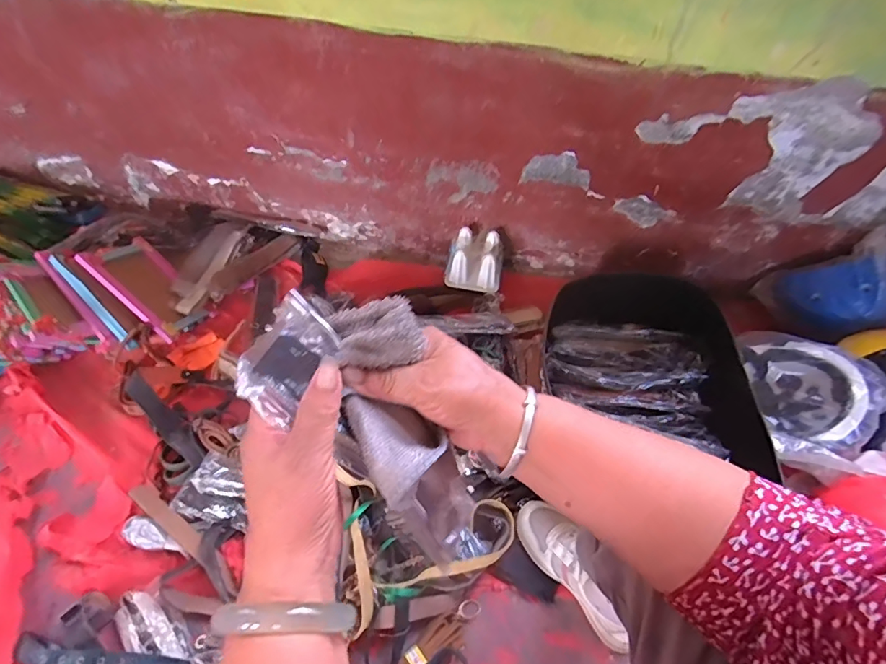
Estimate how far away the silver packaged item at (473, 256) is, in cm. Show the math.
Edge pixels: (492, 229), (483, 293)
Real span ≈ 14.4 cm
Apparent span = √((492 − 483)² + (293 − 229)²) = 65 px
Focal length ≈ 480 px
Depth = focal length × real span / apparent span = 480 × 14.4 / 65 = 106.3 cm
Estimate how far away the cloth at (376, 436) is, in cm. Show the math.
Edge pixels: (351, 308), (395, 507)
Real span ≈ 13.1 cm
Apparent span = √((395 − 351)² + (507 − 308)²) = 204 px
Depth = focal length × real span / apparent span = 480 × 13.1 / 204 = 30.8 cm
